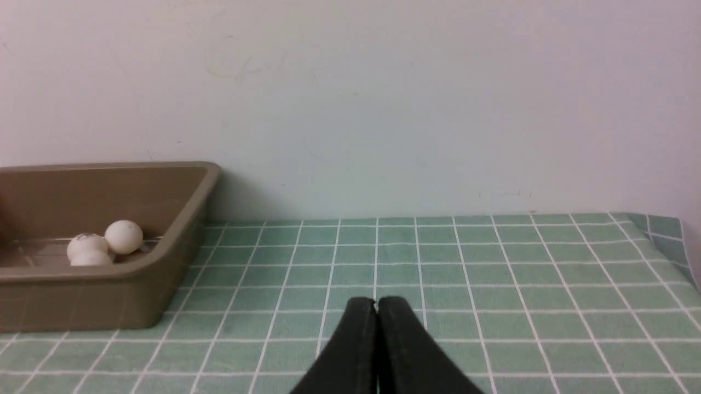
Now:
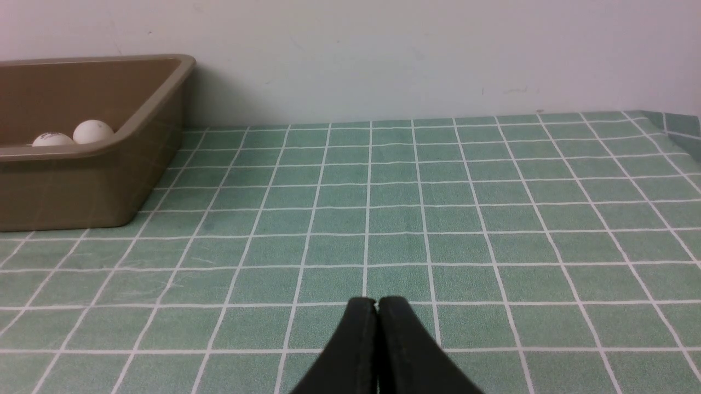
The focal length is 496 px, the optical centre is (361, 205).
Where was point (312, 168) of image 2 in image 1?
[323, 268]
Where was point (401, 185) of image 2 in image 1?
[405, 288]
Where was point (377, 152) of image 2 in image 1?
[383, 252]
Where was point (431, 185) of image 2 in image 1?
[432, 288]
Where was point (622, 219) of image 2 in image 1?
[606, 329]
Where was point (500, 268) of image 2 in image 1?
[495, 379]
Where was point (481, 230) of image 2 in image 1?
[477, 338]
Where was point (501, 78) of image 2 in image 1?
[496, 183]
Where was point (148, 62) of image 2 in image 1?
[177, 168]
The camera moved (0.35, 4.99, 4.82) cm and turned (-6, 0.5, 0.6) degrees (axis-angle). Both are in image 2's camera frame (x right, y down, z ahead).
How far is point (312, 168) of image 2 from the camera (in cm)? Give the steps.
Match in image 1: (323, 268)
Lens distortion: small
With the camera's turn undone = (323, 268) rotated by (6, -0.5, -0.6) degrees = (319, 216)
Parallax in y = 216 - 168 = 48 px
Pixels from centre = 216 - 205 = 11 px
Depth = (focal length · move down - pixels from centre · move ahead) / parallax = (496 · 4.99 - 11 · 4.82) / 48 = (2475.04 - 53.02) / 48 = 2422.02 / 48 = 50.5 cm
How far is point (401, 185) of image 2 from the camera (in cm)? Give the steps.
Match in image 1: (405, 288)
Lens distortion: small
With the camera's turn undone = (405, 288) rotated by (6, -0.5, -0.6) degrees = (401, 235)
Parallax in y = 235 - 185 = 50 px
Pixels from centre = 235 - 205 = 30 px
Depth = (focal length · move down - pixels from centre · move ahead) / parallax = (496 · 4.99 - 30 · 4.82) / 50 = (2475.04 - 144.6) / 50 = 2330.44 / 50 = 46.6 cm
